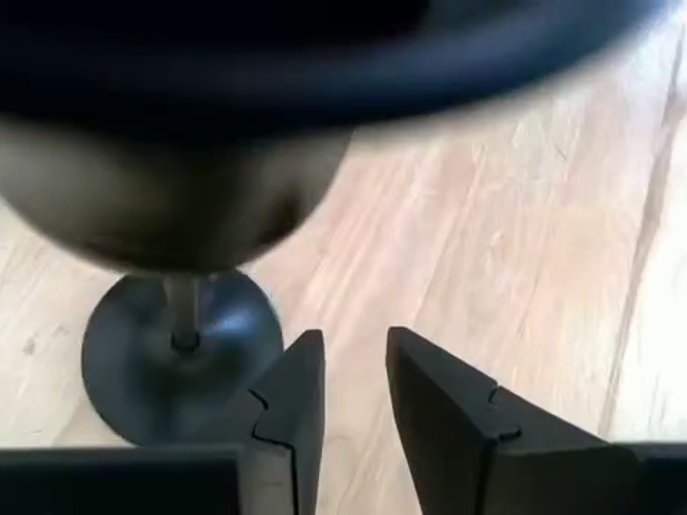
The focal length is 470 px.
How far do the fingertips need to slide left or right to match up with the black candle stick holder at x=179, y=351 (millimeters)? Format: JSON Count right as positive.
Answer:
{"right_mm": -52}
How far should the fingers shift up or down, in the wrist frame, to be in line with the black candle stick holder at x=179, y=351 (millimeters)? Format: JSON Use signs: + is up.
Answer:
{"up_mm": -23}
Project the fingertip-to-black candle stick holder at x=179, y=351 vector onto the approach axis: how long is it (millimeters)? Format: JSON
Answer:
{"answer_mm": 35}
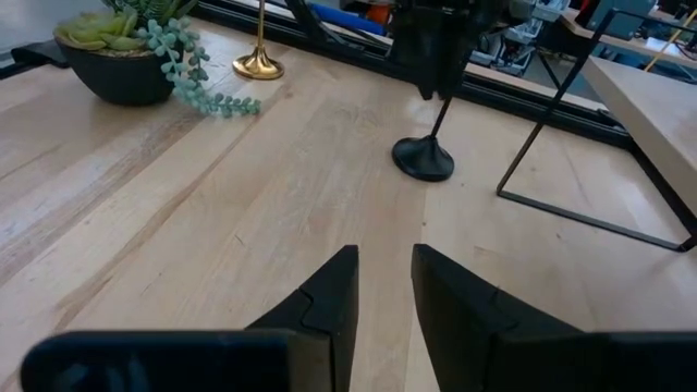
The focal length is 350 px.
How far do the fingertips need to slide left or right to match up with the matt black candle stick holder at x=424, y=160 (millimeters)? Format: JSON Positive means right.
Answer:
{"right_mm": 66}
Project the fingertip-to-matt black candle stick holder at x=424, y=160 vector onto the approach axis: how long is it (millimeters)? Format: JSON
Answer:
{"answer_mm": 263}
